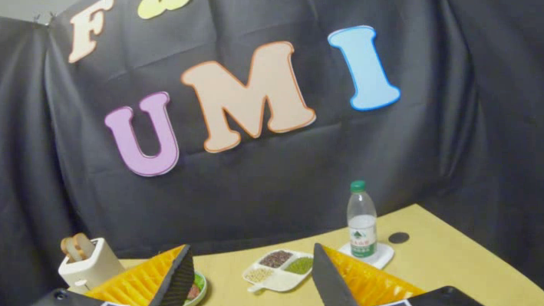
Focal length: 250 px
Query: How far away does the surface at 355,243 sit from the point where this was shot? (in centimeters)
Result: 49.5 centimeters
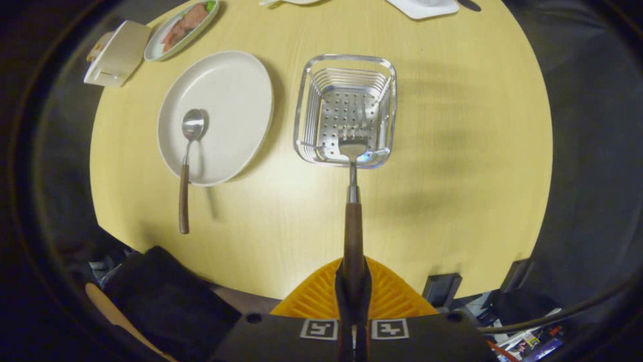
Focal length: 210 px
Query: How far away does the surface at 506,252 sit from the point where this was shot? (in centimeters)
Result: 23.8 centimeters
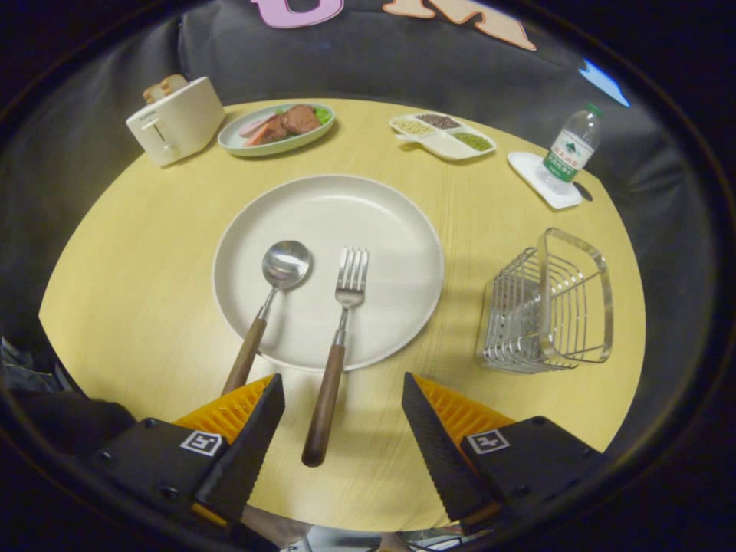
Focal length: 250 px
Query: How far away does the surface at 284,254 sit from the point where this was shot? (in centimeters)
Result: 23.6 centimeters
